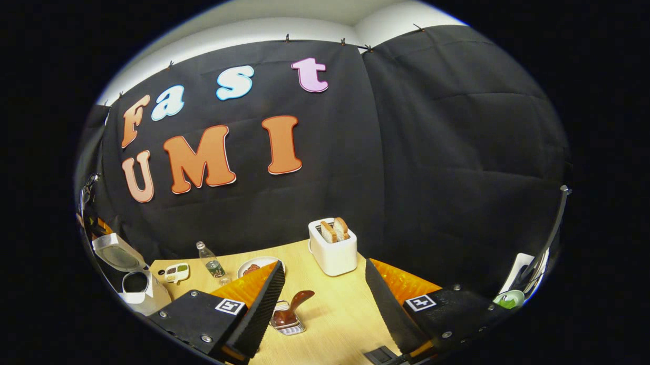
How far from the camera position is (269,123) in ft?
2.310

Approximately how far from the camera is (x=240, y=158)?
0.682m

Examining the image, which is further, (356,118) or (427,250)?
(356,118)

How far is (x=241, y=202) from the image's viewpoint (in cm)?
71.1

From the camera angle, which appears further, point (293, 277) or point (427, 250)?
point (427, 250)

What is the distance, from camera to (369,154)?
2.921 feet

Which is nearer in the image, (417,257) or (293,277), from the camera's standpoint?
(293,277)

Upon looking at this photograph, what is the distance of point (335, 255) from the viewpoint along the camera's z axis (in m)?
0.467

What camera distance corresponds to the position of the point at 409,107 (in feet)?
2.077

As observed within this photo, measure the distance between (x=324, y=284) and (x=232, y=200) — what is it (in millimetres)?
563

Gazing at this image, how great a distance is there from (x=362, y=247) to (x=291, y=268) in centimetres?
53.1

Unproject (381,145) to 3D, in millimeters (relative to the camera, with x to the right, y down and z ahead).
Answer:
(315, -237, 881)

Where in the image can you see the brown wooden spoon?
(294, 306)

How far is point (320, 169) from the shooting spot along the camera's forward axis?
82.1cm

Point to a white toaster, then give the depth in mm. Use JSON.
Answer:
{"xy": [333, 248], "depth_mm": 462}

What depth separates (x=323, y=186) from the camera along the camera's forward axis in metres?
0.840

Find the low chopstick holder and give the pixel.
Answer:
(288, 328)

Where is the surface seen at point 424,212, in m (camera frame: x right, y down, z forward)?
(0.445, 0.148, 0.654)

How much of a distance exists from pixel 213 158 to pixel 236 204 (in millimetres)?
266

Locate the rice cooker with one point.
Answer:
[140,295]

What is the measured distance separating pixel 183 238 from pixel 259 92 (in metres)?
0.940
